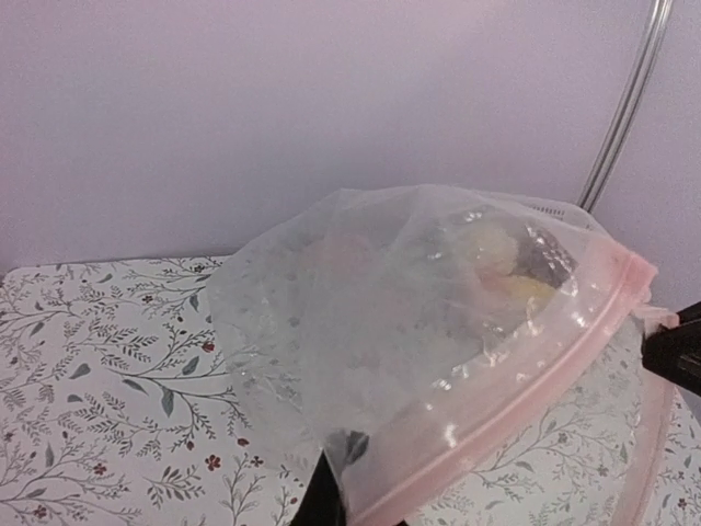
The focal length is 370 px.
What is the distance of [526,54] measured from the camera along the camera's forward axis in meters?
0.463

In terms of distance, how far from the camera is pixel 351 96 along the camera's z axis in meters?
0.460

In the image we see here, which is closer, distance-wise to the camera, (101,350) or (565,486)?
(565,486)

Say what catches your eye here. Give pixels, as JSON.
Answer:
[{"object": "pink zipper", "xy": [526, 390]}]

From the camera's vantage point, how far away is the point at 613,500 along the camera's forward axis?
1.012ft

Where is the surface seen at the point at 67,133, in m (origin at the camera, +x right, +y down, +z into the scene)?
(-0.369, -0.165, 0.379)

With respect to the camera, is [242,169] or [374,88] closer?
[374,88]

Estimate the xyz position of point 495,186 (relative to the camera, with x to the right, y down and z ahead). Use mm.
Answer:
(264, -127, 619)

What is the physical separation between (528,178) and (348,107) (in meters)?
0.372

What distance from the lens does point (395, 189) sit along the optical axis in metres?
0.572

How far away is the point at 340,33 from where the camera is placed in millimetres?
401

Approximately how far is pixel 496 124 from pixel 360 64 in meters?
0.246

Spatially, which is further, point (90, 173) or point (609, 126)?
point (609, 126)

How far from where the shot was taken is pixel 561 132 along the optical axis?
57.4cm

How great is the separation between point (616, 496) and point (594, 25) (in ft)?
2.282

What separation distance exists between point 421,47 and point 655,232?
552 mm

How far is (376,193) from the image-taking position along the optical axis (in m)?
0.565

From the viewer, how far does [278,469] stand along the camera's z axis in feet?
1.091
